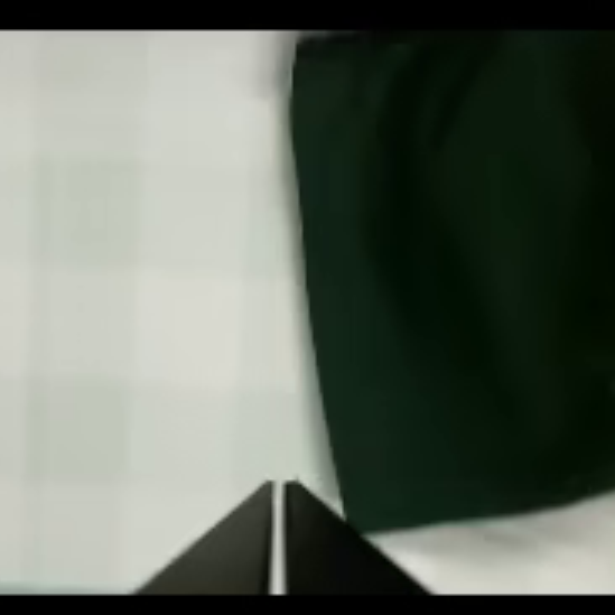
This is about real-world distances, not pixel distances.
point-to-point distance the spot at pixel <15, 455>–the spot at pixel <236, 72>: 0.17m
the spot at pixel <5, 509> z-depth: 0.30m
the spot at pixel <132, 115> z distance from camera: 0.30m
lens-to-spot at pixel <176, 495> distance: 0.30m
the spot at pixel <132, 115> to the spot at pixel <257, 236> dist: 0.07m
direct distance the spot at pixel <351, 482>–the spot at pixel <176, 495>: 0.07m
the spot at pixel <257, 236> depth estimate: 0.30m
